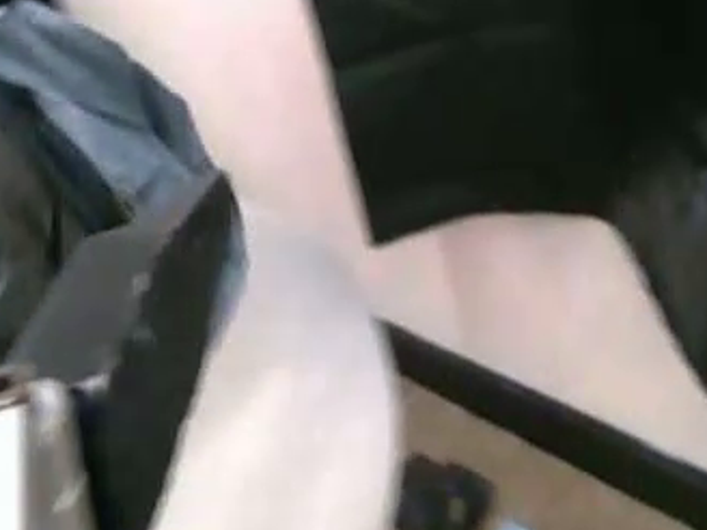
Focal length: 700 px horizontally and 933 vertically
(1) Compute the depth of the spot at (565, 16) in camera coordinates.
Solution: 394 mm
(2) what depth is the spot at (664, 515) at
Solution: 574 mm
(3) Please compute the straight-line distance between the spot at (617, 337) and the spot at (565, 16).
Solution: 208 mm
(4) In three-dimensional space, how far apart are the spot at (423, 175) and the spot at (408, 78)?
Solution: 61 mm
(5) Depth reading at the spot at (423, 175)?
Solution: 490 mm
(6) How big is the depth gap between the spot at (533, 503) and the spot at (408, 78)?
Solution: 164 mm
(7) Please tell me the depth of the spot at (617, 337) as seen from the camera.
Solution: 518 mm
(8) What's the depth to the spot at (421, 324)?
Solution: 671 mm
